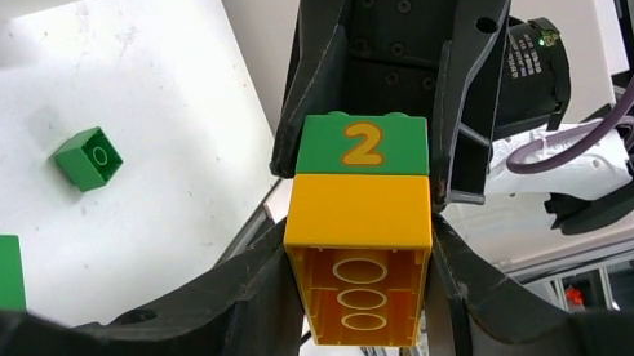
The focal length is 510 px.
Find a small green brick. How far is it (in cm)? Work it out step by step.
Pixel: (340, 141)
Endpoints: (301, 142), (426, 144)
Size in the image = √((426 − 301)² + (144 − 142)²) = 125 px
True size ≈ 3.1 cm
Distance = focal length × true size / size in the image = 510 × 3.1 / 125 = 12.6 cm
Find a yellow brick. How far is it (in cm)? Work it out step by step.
Pixel: (357, 237)
Endpoints: (291, 259), (428, 259)
Size in the image = 428 − 291 = 137 px
True size ≈ 3.1 cm
Distance = focal length × true size / size in the image = 510 × 3.1 / 137 = 11.5 cm
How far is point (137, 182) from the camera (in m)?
0.41
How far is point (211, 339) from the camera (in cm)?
6.6
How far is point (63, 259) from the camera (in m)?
0.31
